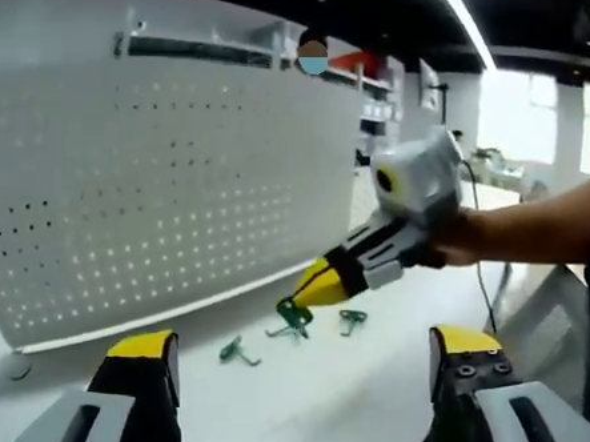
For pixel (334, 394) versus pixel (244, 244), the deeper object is pixel (244, 244).
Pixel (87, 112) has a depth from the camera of 9.8 inches.
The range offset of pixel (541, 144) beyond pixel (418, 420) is 126.8 inches.
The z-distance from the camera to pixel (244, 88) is 15.1 inches.
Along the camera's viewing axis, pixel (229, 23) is 99.7 inches out.
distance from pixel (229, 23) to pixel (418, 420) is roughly 135.4 inches
